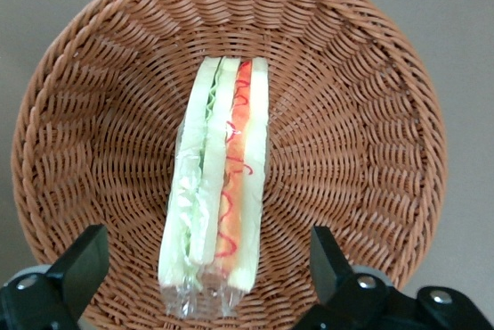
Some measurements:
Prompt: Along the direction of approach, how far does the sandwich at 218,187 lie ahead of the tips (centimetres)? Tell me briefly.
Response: 2 cm.

